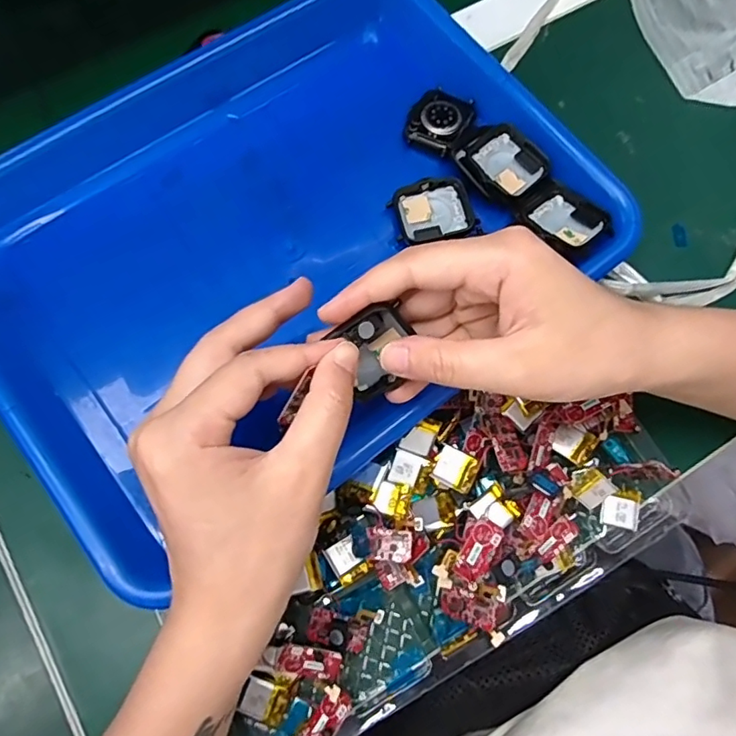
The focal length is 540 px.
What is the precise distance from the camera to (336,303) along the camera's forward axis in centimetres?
22.1

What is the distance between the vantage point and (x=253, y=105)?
1.108 feet

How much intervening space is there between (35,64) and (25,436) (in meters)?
1.00

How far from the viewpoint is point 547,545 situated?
0.26 meters

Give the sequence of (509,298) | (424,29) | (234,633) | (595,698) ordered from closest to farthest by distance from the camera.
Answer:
(234,633)
(509,298)
(595,698)
(424,29)

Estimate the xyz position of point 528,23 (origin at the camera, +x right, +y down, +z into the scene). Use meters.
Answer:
(0.111, -0.238, 0.370)

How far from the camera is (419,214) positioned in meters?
0.31

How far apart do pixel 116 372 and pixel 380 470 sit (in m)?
0.15

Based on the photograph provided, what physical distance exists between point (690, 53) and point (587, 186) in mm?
151

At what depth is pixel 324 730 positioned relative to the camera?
24.6 cm

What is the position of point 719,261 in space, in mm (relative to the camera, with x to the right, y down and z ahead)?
(218, -66, 328)

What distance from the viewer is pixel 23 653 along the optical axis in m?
0.27

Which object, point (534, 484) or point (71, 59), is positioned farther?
point (71, 59)

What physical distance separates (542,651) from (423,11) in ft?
1.36

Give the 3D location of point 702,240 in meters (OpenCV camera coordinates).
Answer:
(0.211, -0.080, 0.333)

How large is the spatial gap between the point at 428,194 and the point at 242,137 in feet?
0.39

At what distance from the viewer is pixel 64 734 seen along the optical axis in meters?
0.26

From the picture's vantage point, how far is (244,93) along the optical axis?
0.34m

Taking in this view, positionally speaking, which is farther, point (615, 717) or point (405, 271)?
point (615, 717)

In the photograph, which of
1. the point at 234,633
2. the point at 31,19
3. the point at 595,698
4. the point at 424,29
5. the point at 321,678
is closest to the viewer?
the point at 234,633

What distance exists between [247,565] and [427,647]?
128 mm

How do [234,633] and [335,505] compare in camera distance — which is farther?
[335,505]

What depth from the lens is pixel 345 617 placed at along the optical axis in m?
0.26
